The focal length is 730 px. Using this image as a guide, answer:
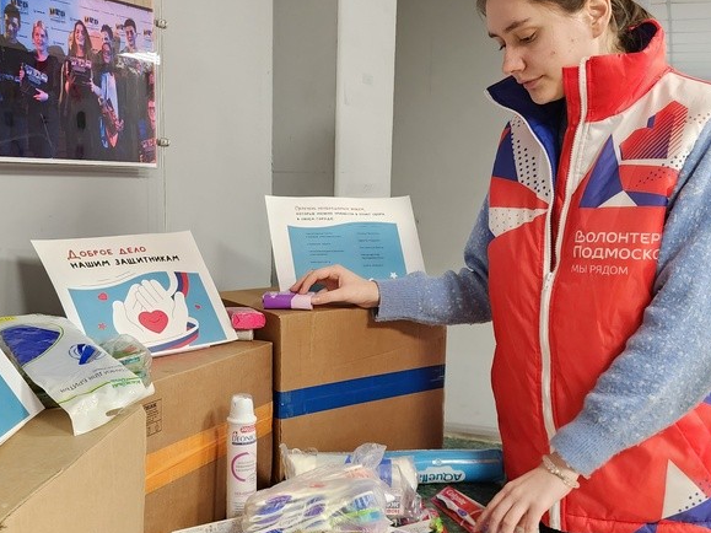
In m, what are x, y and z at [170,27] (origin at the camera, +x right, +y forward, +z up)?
(-0.38, 1.49, 0.49)

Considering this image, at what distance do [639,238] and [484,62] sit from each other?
2.97 m

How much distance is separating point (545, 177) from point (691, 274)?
0.25 metres

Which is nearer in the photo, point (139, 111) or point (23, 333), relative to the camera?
point (23, 333)

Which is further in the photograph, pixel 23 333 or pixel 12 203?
pixel 12 203

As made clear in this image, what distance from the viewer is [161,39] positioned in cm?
146

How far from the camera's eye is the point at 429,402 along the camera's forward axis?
141 centimetres

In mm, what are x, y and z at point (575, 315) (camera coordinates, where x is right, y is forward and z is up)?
(300, 1039, -67)

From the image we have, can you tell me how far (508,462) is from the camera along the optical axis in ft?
3.89

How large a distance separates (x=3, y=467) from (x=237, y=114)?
1.24m

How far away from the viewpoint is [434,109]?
3.89 m

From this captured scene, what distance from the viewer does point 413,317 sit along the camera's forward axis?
1303 millimetres

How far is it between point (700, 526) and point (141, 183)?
1109 mm

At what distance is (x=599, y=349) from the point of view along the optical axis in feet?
3.36

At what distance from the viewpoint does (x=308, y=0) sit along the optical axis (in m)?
1.88

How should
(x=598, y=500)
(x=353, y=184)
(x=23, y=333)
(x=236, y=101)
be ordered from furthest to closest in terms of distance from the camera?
(x=353, y=184), (x=236, y=101), (x=598, y=500), (x=23, y=333)

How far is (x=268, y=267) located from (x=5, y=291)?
850 millimetres

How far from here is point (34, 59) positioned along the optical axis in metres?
1.12

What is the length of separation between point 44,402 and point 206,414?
0.88 feet

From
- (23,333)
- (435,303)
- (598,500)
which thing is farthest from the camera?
(435,303)

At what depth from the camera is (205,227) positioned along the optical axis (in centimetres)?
165

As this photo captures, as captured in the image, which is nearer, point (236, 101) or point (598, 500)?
point (598, 500)

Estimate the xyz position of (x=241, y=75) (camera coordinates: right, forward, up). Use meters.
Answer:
(-0.28, 1.77, 0.47)
